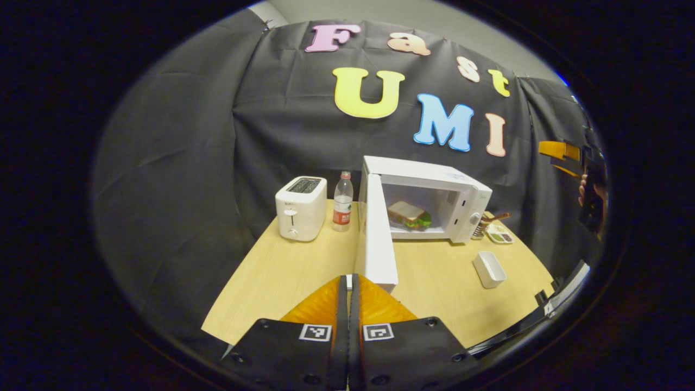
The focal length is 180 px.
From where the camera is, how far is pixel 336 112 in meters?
0.698

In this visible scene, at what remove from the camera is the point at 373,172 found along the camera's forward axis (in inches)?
19.13

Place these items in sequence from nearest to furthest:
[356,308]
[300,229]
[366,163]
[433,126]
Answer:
1. [356,308]
2. [300,229]
3. [366,163]
4. [433,126]

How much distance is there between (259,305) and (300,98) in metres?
0.895

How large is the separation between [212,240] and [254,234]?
35.9 centimetres

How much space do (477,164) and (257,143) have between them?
122.2 centimetres

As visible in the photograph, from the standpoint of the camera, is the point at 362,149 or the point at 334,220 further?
the point at 362,149

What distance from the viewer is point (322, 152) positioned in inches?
30.28

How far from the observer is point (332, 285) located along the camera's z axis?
0.120 m

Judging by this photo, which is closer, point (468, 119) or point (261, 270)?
point (261, 270)

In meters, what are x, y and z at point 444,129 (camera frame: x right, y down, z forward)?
(0.505, -0.415, 0.738)

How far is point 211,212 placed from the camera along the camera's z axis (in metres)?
0.604

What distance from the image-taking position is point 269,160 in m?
0.789

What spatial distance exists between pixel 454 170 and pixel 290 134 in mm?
766

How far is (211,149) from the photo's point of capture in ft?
1.770

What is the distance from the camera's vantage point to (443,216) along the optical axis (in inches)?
24.35

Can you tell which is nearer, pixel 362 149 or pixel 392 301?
pixel 392 301

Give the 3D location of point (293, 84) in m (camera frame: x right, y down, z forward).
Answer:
(-0.259, -0.620, 0.624)

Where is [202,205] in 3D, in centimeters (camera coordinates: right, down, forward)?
(-61.7, 3.0, 54.3)

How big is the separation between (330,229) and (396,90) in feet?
2.592

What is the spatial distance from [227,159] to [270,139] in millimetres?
237

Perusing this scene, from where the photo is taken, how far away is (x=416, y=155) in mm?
811

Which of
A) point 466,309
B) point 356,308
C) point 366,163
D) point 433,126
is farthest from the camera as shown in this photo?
point 433,126
